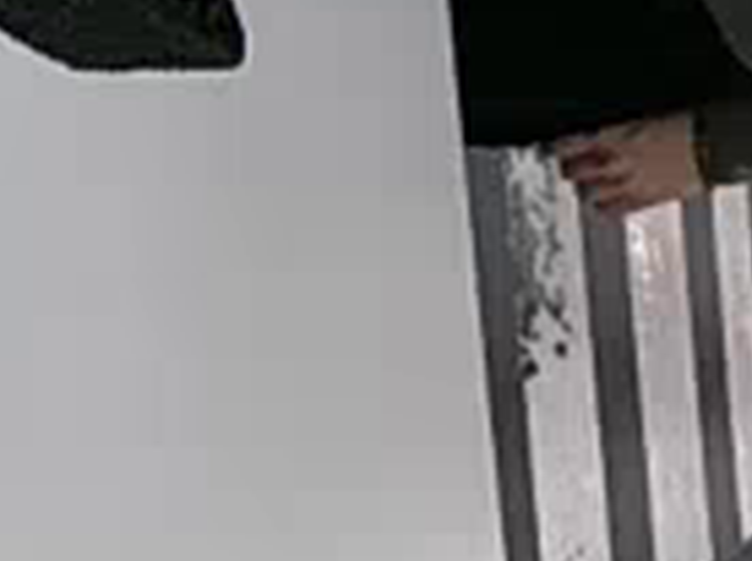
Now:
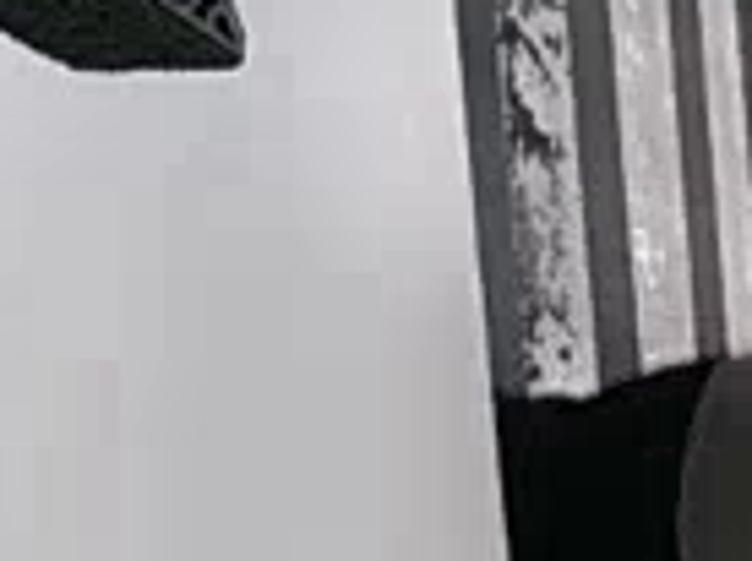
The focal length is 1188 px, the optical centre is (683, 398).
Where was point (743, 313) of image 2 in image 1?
[740, 308]
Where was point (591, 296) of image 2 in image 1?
[587, 292]
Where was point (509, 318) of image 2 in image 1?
[506, 314]
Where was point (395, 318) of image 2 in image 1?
[390, 317]
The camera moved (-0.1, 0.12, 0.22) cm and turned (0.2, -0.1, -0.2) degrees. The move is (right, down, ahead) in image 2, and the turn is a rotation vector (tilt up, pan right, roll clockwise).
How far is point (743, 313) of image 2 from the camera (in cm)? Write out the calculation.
In image 1: (740, 308)
Lens distortion: small
Without the rotation = (740, 308) rotated by (-0.2, 0.1, 0.2) degrees = (742, 312)
Parallax in x = 742 - 743 = -1 px, too small to triangulate
Estimated depth ~ 435.9 cm
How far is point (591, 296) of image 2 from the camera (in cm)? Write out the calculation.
In image 1: (587, 292)
Lens distortion: small
Without the rotation = (587, 292) rotated by (-0.2, 0.1, 0.2) degrees = (589, 296)
Parallax in x = 589 - 591 = -2 px, too small to triangulate
Estimated depth ~ 288.2 cm
